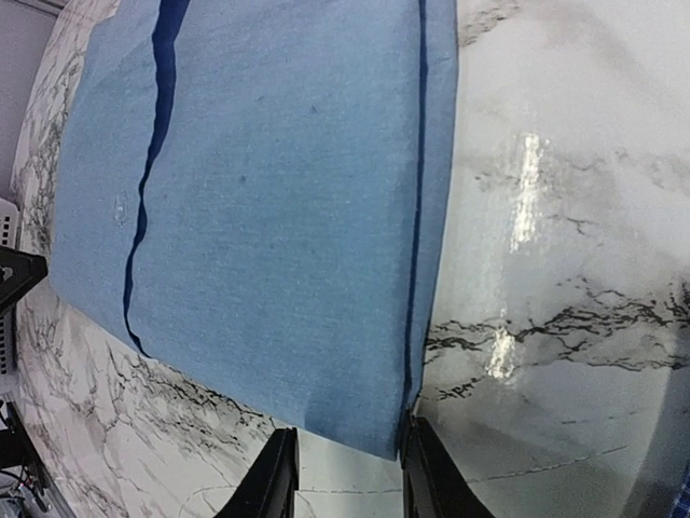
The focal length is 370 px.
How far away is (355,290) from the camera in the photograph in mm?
102

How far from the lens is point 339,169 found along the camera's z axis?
107mm

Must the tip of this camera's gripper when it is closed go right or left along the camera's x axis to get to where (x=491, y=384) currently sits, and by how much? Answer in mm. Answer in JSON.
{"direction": "right", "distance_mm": 41}

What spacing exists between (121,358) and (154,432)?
0.05m

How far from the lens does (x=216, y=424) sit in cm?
14.6

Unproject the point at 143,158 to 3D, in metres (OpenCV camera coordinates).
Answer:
(-0.085, -0.043, 0.145)

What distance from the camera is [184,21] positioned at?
13.5 cm

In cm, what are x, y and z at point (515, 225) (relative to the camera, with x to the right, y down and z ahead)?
(4.8, -0.8, 9.2)

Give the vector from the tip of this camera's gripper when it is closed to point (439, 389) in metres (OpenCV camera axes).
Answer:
(0.028, -0.014, 0.006)

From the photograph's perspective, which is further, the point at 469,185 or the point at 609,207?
the point at 469,185

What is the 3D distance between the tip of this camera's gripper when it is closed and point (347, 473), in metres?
0.03

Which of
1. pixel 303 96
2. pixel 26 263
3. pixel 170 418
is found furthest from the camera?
pixel 26 263

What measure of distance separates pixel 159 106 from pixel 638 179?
0.577 feet

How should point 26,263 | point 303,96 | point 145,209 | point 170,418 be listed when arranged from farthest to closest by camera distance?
1. point 26,263
2. point 170,418
3. point 145,209
4. point 303,96

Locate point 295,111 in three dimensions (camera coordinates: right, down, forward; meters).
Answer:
(-0.013, -0.047, 0.114)

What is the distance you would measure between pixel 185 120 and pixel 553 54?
0.14 metres

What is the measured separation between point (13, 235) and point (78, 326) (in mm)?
288

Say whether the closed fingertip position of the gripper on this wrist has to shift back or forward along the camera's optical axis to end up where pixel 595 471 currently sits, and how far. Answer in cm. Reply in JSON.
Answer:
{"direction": "back", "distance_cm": 2.1}

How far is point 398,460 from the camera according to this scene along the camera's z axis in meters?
0.10

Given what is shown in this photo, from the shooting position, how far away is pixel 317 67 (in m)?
0.11

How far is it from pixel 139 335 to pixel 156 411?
0.06m

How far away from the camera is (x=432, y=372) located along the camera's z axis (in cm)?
10.1

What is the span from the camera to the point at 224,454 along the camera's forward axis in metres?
0.14

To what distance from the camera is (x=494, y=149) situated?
96 millimetres

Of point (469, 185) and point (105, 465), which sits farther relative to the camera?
point (105, 465)

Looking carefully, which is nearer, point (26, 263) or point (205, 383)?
point (205, 383)

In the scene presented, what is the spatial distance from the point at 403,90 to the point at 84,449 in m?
0.34
